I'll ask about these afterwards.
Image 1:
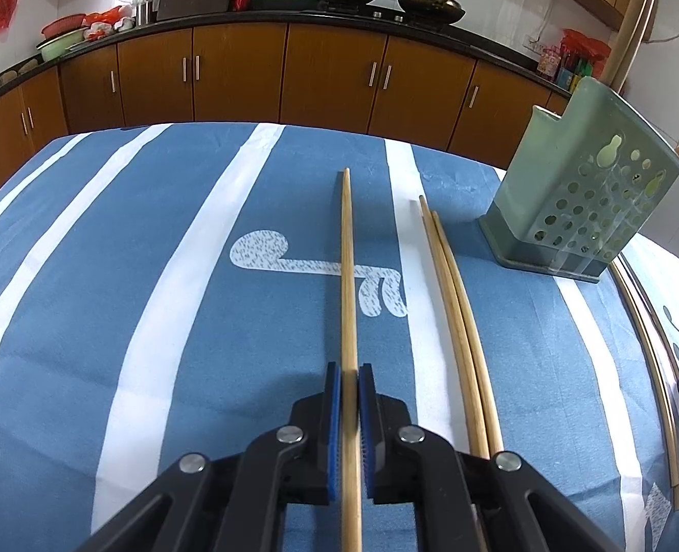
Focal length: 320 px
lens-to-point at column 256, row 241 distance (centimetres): 18.0
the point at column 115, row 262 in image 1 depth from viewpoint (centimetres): 15.3
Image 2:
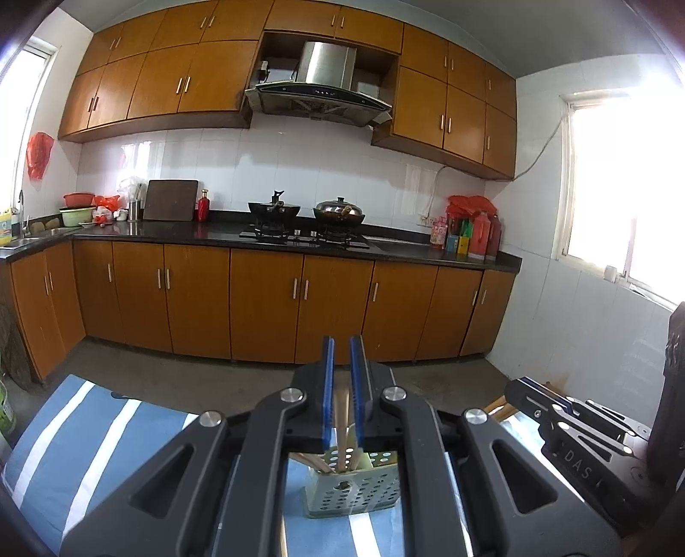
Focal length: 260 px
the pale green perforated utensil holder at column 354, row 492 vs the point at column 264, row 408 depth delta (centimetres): 15.8
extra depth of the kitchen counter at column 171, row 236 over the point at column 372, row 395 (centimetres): 110.3
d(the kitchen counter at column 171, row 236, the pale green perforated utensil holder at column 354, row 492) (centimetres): 141.0
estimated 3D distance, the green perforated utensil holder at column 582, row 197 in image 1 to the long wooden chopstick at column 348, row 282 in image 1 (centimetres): 16.3
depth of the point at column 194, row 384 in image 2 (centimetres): 120.6
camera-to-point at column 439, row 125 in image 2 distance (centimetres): 145.4
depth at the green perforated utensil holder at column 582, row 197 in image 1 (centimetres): 15.5
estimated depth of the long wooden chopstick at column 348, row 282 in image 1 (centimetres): 16.1
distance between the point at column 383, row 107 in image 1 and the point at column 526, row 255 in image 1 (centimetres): 120.7
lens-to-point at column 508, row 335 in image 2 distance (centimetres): 172.0
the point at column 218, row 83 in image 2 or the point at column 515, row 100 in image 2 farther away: point at column 515, row 100 in image 2
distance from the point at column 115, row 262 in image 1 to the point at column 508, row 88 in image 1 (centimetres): 150.9
